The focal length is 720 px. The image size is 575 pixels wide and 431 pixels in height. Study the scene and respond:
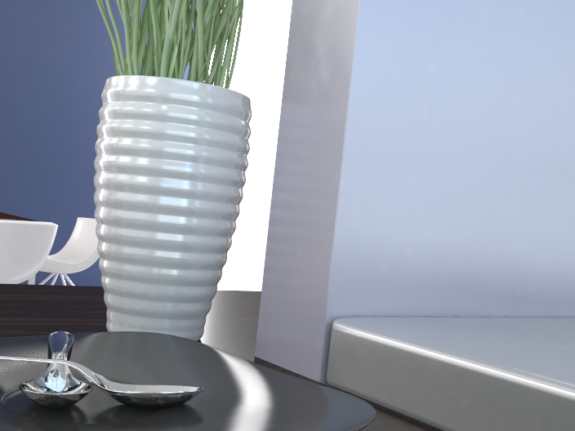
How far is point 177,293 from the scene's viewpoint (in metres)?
0.68

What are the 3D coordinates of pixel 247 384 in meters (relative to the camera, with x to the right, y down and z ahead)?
(-0.02, 0.09, 0.38)

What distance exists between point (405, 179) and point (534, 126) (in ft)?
0.62

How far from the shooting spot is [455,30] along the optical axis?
0.66 m

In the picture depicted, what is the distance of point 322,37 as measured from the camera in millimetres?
633

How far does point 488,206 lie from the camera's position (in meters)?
0.70

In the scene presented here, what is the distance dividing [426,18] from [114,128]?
297 mm

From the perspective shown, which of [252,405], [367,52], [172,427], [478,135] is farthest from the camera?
[478,135]

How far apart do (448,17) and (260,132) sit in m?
6.48

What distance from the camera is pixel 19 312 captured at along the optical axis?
785mm

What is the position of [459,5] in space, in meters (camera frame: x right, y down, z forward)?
(0.16, -0.19, 0.66)

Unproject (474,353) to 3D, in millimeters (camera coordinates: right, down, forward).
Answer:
(125, 93, 479)

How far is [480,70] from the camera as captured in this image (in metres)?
0.68

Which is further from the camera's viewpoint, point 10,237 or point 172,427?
point 10,237

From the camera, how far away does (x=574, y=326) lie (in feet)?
2.26

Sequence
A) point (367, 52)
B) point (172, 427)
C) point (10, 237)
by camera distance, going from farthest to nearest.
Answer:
point (10, 237), point (367, 52), point (172, 427)

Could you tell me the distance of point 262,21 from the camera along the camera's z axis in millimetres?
7230

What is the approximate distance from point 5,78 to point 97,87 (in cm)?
83

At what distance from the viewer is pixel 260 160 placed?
703 centimetres

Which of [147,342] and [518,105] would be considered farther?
[518,105]

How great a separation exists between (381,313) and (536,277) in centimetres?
22

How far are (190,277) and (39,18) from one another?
21.7 feet

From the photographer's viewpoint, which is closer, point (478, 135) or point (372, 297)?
point (372, 297)
